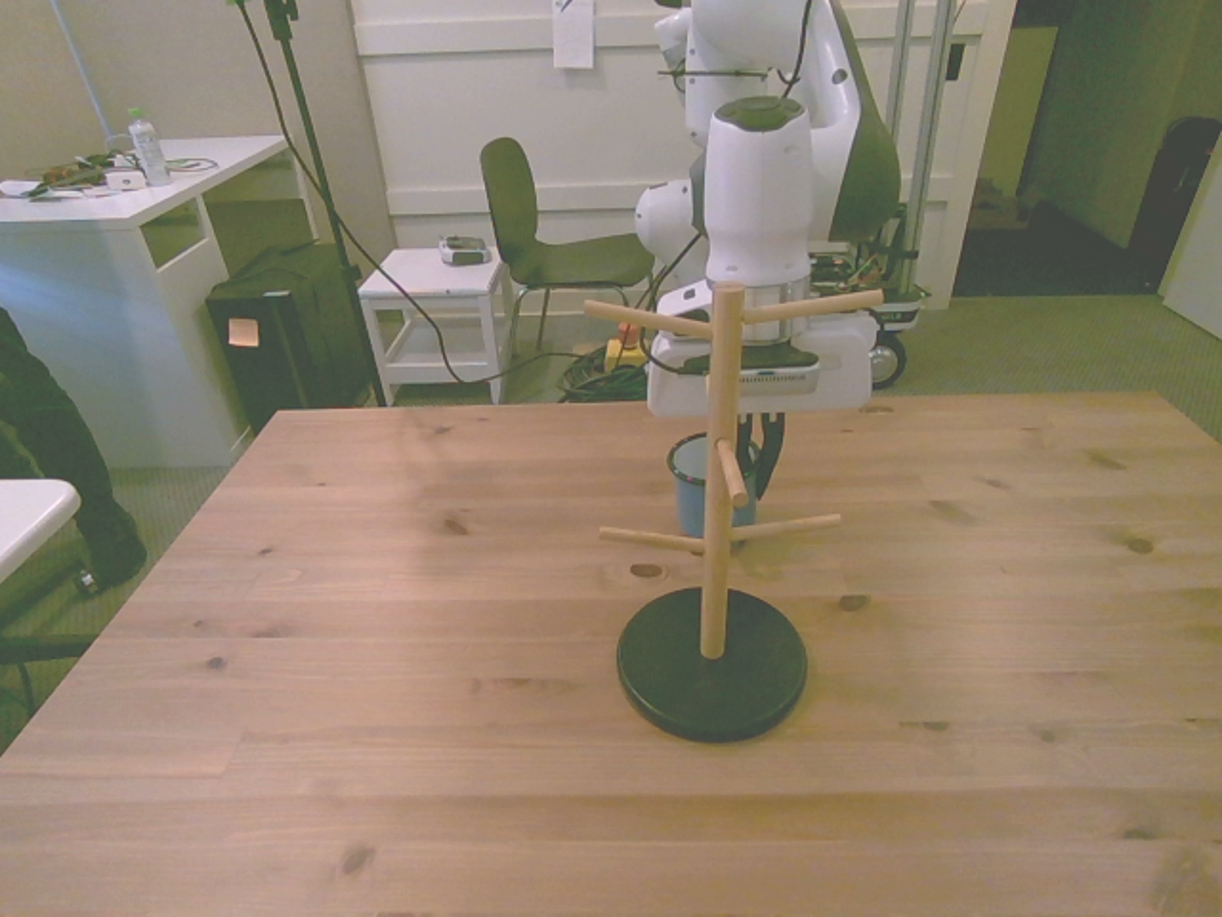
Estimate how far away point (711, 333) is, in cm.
61.2
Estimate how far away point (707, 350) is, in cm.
62.6
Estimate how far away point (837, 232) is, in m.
0.646
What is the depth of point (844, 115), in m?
0.645
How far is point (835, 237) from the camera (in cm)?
65.6
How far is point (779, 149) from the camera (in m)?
0.537
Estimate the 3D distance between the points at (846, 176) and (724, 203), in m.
0.127
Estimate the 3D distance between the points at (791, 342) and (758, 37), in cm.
31.6
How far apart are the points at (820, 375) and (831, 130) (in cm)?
20.7
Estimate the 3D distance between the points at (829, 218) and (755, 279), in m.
0.112
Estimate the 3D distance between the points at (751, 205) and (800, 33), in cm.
25.3
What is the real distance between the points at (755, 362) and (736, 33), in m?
0.335
